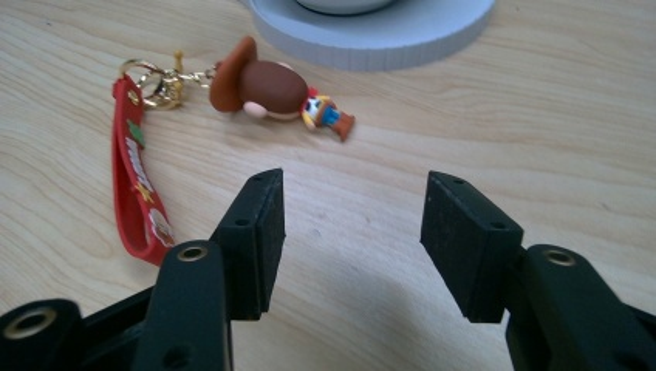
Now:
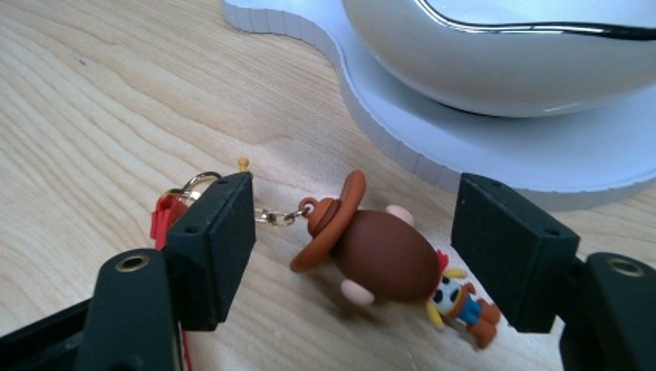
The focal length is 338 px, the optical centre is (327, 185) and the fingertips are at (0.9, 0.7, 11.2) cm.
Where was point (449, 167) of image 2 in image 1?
[321, 43]
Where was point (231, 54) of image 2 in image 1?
[169, 8]
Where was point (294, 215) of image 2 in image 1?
[210, 71]
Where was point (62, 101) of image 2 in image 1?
[35, 49]
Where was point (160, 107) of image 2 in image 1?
[115, 45]
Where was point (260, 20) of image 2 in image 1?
out of view
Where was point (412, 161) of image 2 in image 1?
[299, 49]
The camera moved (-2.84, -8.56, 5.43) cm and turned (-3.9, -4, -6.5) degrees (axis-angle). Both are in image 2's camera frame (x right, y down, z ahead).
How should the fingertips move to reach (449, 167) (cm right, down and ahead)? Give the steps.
Same point in image 1: (321, 43)
Lens distortion: small
With the camera's turn undone = (321, 43) rotated by (3.9, 4, 6.5) degrees = (363, 16)
Disparity in y = 16 - 167 = -151 px
Pixels from centre = 16 - 185 = -169 px
Depth = (focal length × move down - pixels from centre × move ahead) / disparity = (338 × (-8.56) - (-169) × 5.43) / (-151) = (-2893.28 - (-917.67)) / (-151) = -1975.61 / (-151) = 13.1 cm
Right of the camera = (x - centre x) × depth / focal length = (449 - 327) × 13.1 / 338 = 4.7 cm
Down from the camera = (y - centre y) × depth / focal length = (167 - 185) × 13.1 / 338 = -0.7 cm
From the fingertips = (right, down, depth) - fingertips = (4.7, -0.7, 13.1) - (0.9, 0.7, 11.2) = (3.8, -1.4, 1.9) cm
Between the fingers? no
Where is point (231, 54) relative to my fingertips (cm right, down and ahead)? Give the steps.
Same point in image 1: (169, 8)
Lens distortion: small
With the camera's turn undone = (169, 8) rotated by (3.9, 4, 6.5) degrees = (213, -33)
Disparity in y = -33 - 54 = -87 px
Pixels from centre = -33 - 185 = -218 px
Depth = (focal length × move down - pixels from centre × move ahead) / disparity = (338 × (-8.56) - (-218) × 5.43) / (-87) = (-2893.28 - (-1183.74)) / (-87) = -1709.54 / (-87) = 19.6 cm
Right of the camera = (x - centre x) × depth / focal length = (231 - 327) × 19.6 / 338 = -5.6 cm
Down from the camera = (y - centre y) × depth / focal length = (54 - 185) × 19.6 / 338 = -7.6 cm
From the fingertips = (right, down, depth) - fingertips = (-5.6, -7.6, 19.6) - (0.9, 0.7, 11.2) = (-6.5, -8.3, 8.4) cm
Between the fingers? no
